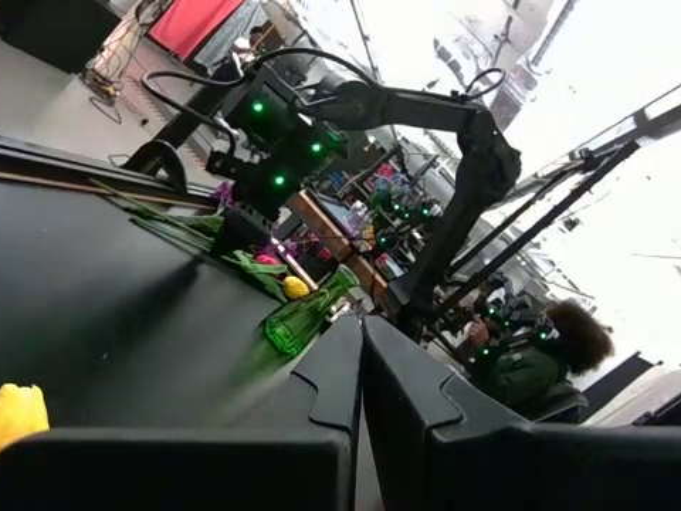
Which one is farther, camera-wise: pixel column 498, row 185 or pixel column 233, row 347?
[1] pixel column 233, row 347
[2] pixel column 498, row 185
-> [2]
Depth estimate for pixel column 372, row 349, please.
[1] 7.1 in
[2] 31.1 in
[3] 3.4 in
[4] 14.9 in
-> [3]
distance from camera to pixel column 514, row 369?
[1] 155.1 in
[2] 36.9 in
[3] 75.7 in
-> [3]
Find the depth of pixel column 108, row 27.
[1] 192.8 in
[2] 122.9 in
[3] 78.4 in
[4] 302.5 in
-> [2]
